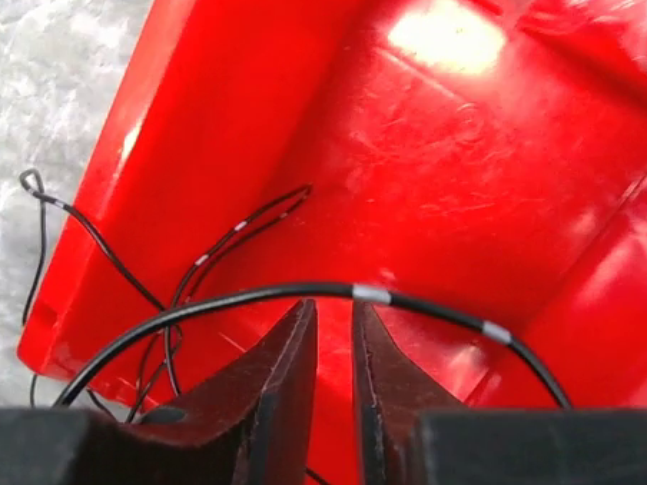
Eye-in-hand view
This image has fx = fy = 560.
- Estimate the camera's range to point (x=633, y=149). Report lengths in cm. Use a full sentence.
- From the viewpoint of this photo, point (x=633, y=149) is 15.4 cm away.
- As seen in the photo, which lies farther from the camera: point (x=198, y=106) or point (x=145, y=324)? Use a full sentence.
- Between point (x=198, y=106) and point (x=145, y=324), the one lying at greater depth is point (x=145, y=324).
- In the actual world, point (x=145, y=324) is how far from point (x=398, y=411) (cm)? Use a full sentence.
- The distance from point (x=145, y=324) to point (x=398, y=411) is 9.6 cm.
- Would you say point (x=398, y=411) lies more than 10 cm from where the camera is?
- no
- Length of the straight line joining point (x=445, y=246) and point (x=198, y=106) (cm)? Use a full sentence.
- Taking depth into account, point (x=445, y=246) and point (x=198, y=106) are 9.1 cm apart.
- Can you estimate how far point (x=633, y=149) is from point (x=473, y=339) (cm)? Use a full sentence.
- Point (x=473, y=339) and point (x=633, y=149) are 7.5 cm apart.
